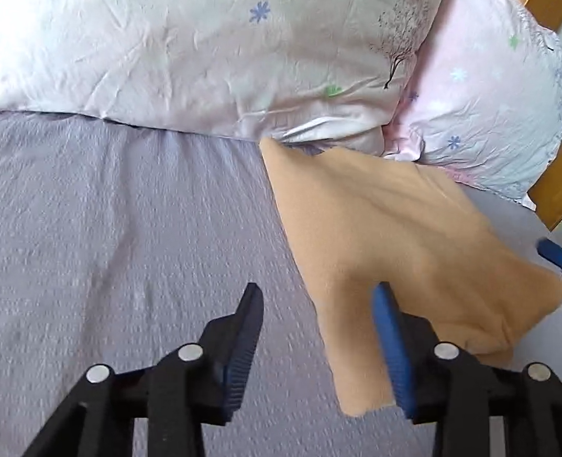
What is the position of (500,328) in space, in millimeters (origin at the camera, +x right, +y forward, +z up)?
(154, 182, -74)

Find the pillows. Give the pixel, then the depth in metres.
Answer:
(216,7), 0.216 metres

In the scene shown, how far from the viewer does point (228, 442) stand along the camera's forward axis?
13.1 cm

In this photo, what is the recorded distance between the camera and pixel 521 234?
474 millimetres

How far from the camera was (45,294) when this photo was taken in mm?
145

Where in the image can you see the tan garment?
[405,248]

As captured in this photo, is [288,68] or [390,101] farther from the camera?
[390,101]

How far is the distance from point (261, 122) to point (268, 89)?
37 mm

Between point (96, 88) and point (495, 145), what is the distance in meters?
0.551

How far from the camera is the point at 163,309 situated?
17.3cm

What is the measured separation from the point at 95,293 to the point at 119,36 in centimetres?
19.7

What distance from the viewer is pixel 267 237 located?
24.5cm

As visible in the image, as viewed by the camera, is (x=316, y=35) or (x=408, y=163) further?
(x=408, y=163)

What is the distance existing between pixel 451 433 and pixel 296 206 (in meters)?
0.206

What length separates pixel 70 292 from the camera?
0.505 ft

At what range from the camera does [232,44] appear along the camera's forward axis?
0.242 meters

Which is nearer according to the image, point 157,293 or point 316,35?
point 157,293

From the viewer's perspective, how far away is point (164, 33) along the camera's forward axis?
0.707 ft

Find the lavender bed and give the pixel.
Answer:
[59,238]

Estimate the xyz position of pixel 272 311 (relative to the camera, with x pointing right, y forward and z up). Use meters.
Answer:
(-0.006, 0.199, -0.052)
